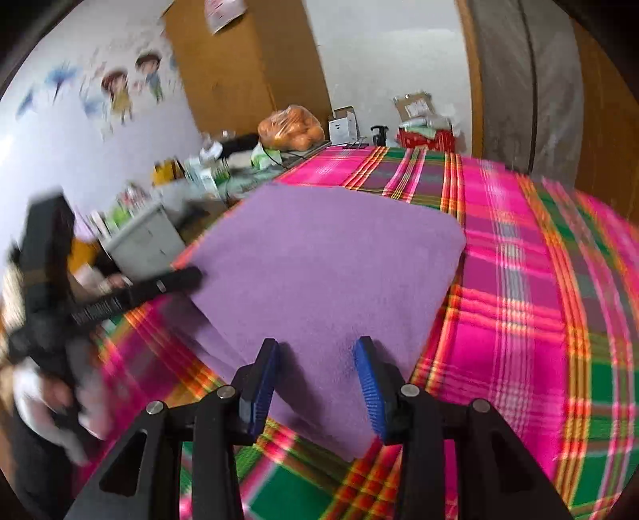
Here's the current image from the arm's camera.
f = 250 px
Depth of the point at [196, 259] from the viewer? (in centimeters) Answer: 20.1 cm
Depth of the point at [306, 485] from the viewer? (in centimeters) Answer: 10.0 cm
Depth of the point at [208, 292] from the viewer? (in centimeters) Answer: 17.3 cm
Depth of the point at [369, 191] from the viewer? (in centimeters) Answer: 30.5 cm
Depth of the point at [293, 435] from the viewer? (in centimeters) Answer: 12.3 cm
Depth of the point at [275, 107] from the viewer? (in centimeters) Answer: 105.7 cm
